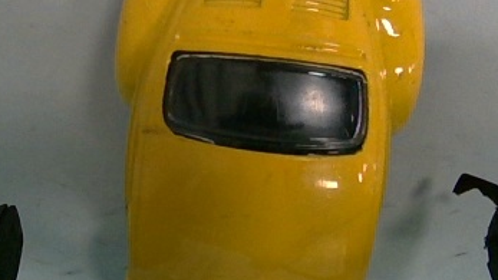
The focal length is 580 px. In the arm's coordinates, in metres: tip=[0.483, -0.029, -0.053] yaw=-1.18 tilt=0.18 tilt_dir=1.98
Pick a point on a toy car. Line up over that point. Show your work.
Toy car: pixel (271, 30)
Spot straight below the gripper: (240, 209)
Error right in the picture: about 0.003 m
Error up in the picture: about 0.038 m
Picture right, in the arm's axes = (cos(yaw), sin(yaw)) = (cos(-1.18), sin(-1.18)) = (0.381, -0.925)
Picture up, in the arm's axes = (-sin(yaw), cos(yaw)) = (0.925, 0.381)
Move = error right * picture right + error up * picture up = 0.003 * (0.381, -0.925) + 0.038 * (0.925, 0.381) = (0.036, 0.012) m
New position = tip + move = (0.483, -0.029) + (0.036, 0.012) = (0.519, -0.017) m
Length of the move = sqrt(0.036^2 + 0.012^2) = 0.038 m
Lined up before moving (within 0.02 m)? 0.038 >= 0.02, so no
